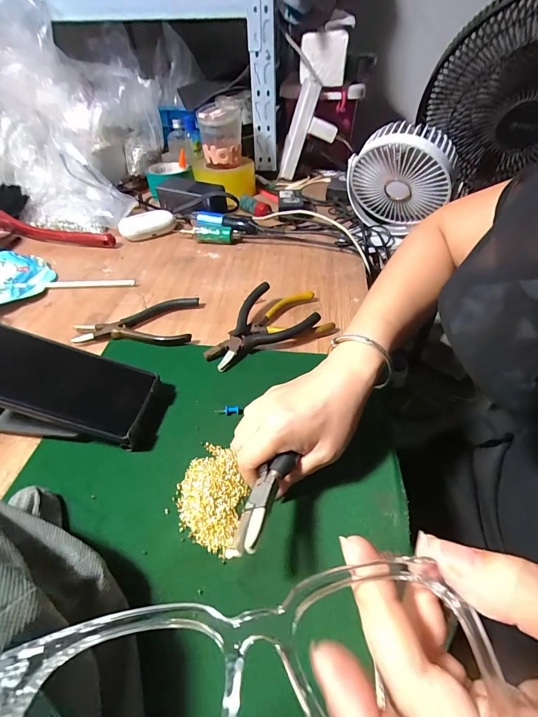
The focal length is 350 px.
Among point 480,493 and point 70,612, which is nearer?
point 70,612

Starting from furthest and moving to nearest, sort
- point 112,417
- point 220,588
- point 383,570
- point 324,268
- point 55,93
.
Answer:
point 55,93 → point 324,268 → point 112,417 → point 220,588 → point 383,570

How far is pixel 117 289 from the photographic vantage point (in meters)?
0.487

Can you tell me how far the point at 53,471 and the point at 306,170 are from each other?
766mm

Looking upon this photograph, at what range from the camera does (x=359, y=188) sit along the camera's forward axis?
1.746ft

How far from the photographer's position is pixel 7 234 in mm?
618

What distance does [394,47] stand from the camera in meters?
0.988

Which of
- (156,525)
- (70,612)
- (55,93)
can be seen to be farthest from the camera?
(55,93)

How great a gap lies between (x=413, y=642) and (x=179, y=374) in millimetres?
301

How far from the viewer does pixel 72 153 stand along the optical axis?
21.49 inches

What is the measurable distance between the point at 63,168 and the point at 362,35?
79.9cm

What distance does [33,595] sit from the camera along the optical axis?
157 millimetres

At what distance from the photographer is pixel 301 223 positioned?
612 mm

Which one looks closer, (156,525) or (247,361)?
(156,525)

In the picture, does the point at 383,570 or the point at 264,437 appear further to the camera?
the point at 264,437

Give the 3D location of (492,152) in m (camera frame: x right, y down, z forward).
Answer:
(0.447, -0.412, 0.701)

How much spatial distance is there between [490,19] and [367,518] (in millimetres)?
802

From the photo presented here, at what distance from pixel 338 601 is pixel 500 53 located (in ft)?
2.794

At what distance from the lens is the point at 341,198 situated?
0.682 m

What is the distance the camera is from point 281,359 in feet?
1.261

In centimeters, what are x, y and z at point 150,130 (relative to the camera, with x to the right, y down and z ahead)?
(-24.5, -47.4, 73.2)

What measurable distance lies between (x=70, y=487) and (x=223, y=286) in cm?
29.9

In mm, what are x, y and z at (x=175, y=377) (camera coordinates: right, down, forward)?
(-97, 19, 365)
